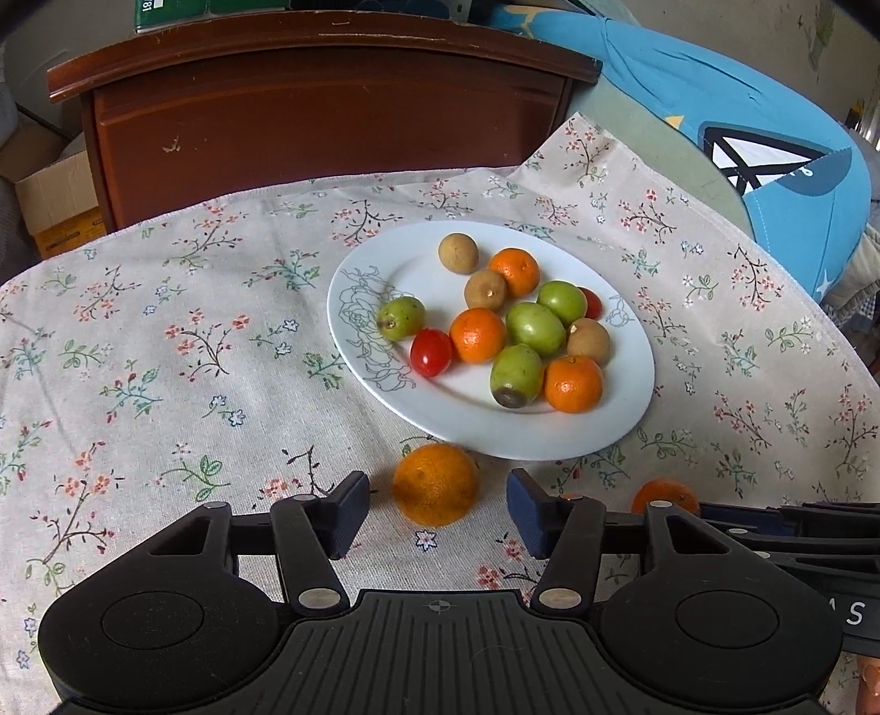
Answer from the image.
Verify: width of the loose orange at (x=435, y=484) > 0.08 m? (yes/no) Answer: no
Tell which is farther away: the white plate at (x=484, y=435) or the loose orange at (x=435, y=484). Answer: the white plate
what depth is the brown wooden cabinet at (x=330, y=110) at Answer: 27.2 cm
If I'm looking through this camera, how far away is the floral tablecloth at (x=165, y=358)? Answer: 19.3 cm
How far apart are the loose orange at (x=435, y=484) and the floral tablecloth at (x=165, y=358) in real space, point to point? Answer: 16.6 cm
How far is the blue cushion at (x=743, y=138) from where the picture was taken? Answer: 22.2 cm
